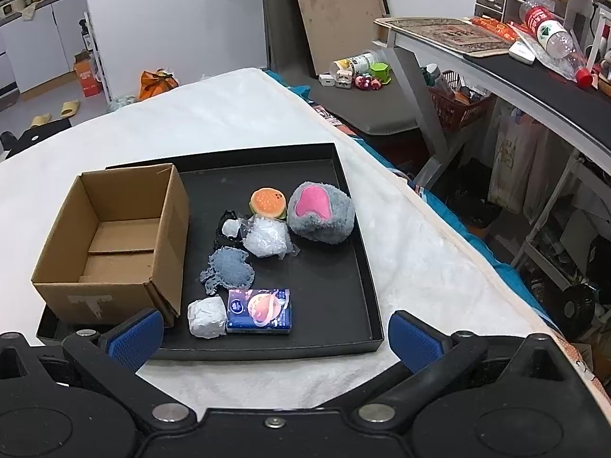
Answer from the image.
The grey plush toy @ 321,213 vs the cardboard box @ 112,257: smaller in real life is the grey plush toy.
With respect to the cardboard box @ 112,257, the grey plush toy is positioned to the right in the frame.
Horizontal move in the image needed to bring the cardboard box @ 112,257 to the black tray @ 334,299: right.
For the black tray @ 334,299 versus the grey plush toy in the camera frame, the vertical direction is down.
